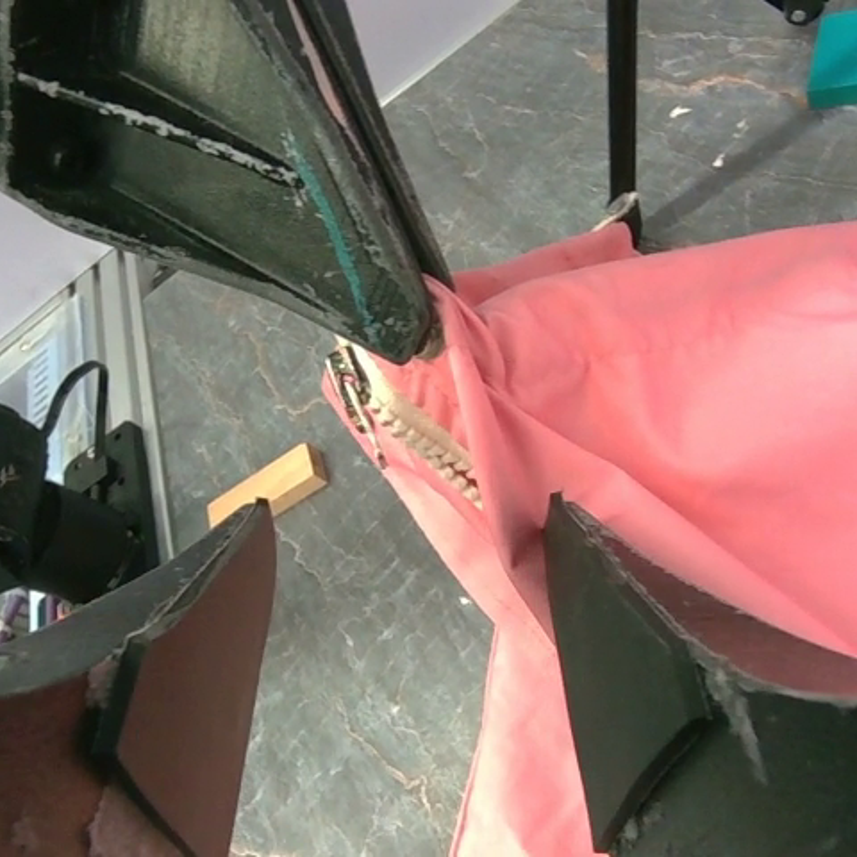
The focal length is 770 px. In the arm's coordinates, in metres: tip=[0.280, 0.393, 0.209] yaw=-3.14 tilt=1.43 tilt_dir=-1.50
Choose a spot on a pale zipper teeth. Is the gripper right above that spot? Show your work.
Pale zipper teeth: pixel (422, 438)
Where the gripper would land: (650, 700)
Offset right in the image ≈ 0.002 m
Offset up in the image ≈ 0.018 m
Image right, in the arm's axes = (cos(yaw), sin(yaw)) = (cos(-3.14), sin(-3.14)) = (-1.000, -0.002)
Image up, in the arm's axes = (-sin(yaw), cos(yaw)) = (0.002, -1.000)
Move = offset right × image right + offset up × image up = 0.002 × (-1.000, -0.002) + 0.018 × (0.002, -1.000) = (-0.002, -0.018) m
Goal = tip + move = (0.280, 0.393) + (-0.002, -0.018) = (0.278, 0.375) m
Length of the move = √((-0.002)² + (-0.018)²) = 0.018 m
Lined up (within 0.02 m)? 0.018 < 0.02, so yes
